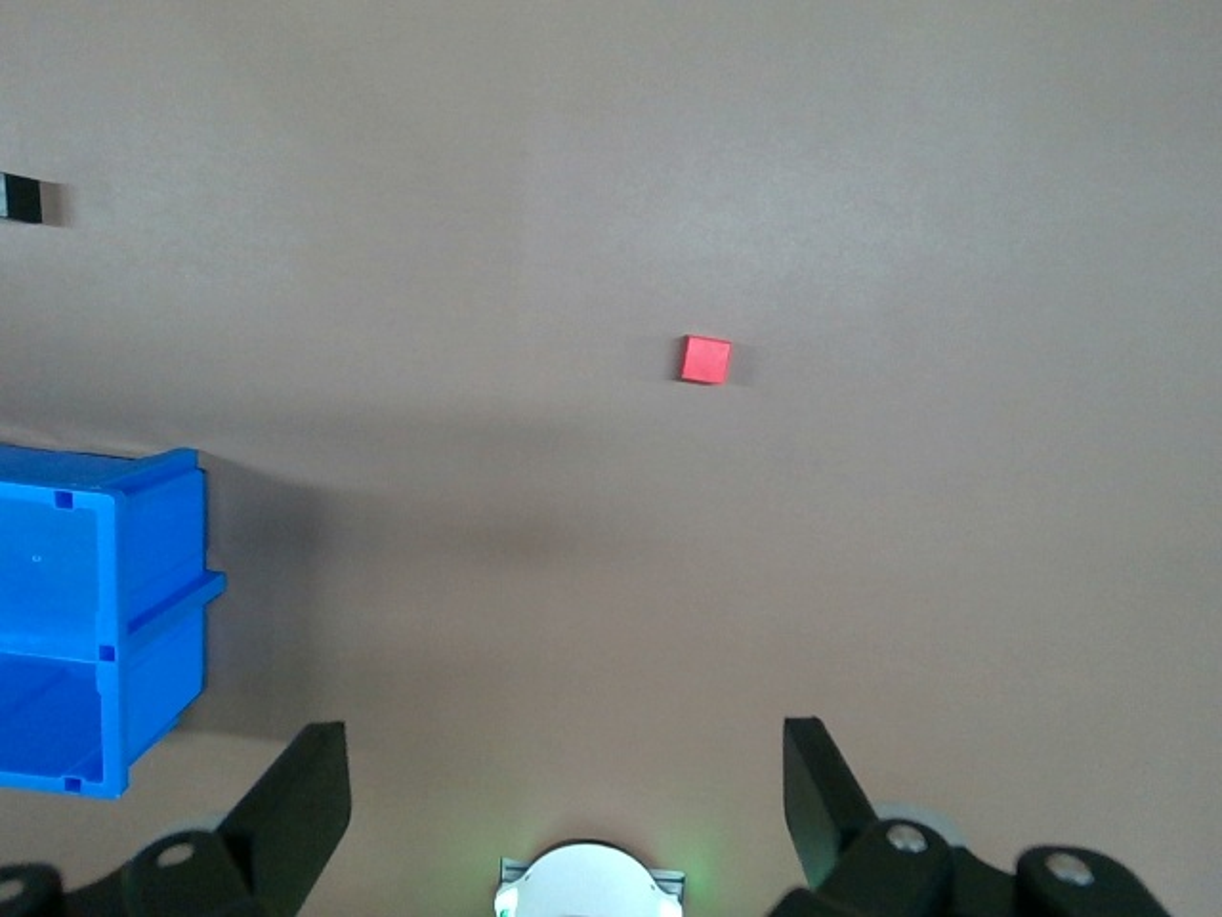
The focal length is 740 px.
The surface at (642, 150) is 0.0 inches above the floor.
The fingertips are 19.4 inches off the floor.
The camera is 25.2 inches above the floor.
